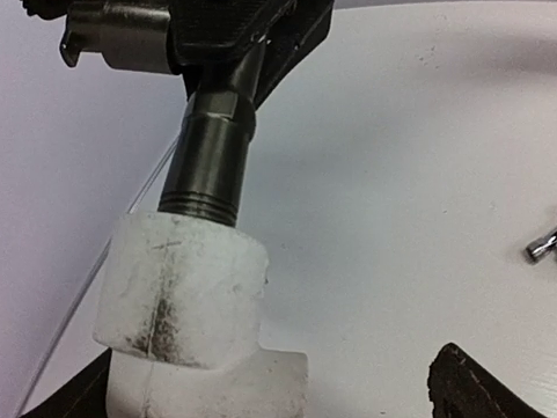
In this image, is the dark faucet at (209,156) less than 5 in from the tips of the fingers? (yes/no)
Yes.
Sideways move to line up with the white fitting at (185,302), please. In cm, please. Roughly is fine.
2 cm left.
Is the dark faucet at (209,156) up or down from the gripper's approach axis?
Up.
